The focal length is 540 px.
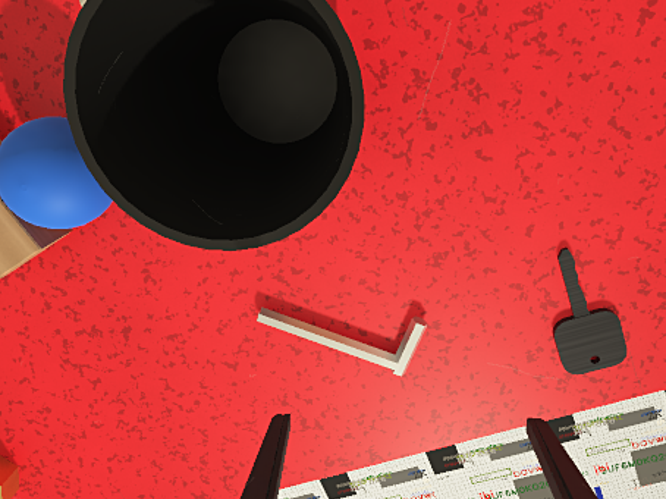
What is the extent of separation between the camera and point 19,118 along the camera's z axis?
0.739ft

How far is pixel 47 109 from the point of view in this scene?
223mm

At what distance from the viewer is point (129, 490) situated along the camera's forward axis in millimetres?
294

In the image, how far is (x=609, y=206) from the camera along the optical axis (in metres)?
0.214

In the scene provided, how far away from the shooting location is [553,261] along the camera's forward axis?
225mm

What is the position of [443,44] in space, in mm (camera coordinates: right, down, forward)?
(41, -77, 198)

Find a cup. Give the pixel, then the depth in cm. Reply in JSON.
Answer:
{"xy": [213, 94], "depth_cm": 20.4}

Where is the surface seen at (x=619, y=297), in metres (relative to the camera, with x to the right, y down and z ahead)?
(0.121, 0.020, 0.228)

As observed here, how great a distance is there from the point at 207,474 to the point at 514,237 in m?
0.193

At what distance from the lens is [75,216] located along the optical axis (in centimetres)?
20.1

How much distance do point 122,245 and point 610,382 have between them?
0.739 ft

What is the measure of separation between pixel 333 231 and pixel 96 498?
0.655 feet

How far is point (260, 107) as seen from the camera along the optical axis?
0.688 feet

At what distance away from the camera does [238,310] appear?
248 mm

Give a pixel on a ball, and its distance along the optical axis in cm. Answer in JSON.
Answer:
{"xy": [47, 176], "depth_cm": 18.9}

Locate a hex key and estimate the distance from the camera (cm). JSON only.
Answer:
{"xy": [352, 345], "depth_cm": 24.2}
